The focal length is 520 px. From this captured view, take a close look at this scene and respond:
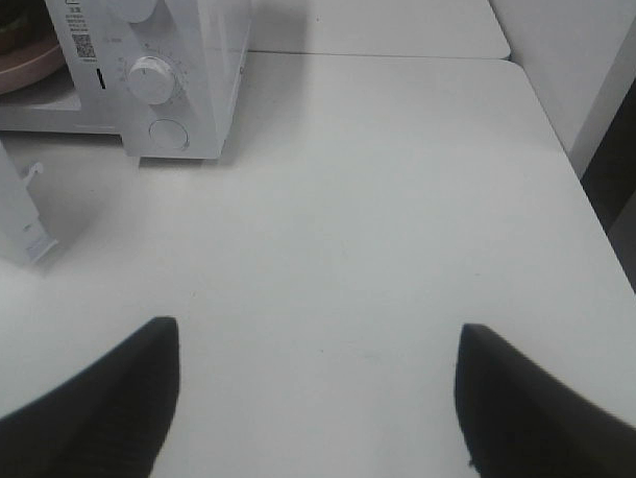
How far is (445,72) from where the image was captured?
61.4 cm

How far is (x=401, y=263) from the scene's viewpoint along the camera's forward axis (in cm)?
42.2

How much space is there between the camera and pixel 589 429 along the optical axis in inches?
3.22

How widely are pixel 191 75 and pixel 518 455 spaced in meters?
0.40

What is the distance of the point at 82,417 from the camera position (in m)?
0.07

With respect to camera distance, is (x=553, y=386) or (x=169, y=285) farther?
(x=169, y=285)

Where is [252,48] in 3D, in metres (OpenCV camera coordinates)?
(-0.082, -0.238, 0.649)

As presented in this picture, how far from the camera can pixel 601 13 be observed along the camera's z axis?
459 mm

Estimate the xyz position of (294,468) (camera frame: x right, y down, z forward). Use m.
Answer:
(-0.014, 0.136, 0.319)

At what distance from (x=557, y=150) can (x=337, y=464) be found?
377 millimetres

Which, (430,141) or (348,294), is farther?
(430,141)

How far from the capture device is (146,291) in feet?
1.32

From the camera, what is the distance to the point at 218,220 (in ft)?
1.49

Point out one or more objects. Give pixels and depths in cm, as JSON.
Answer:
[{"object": "microwave", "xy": [214, 63], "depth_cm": 44.5}]

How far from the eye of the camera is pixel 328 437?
33.0 centimetres

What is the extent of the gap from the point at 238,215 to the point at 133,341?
36.4 cm

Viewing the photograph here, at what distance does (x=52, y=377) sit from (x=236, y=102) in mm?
332

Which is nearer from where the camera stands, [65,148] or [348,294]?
[348,294]
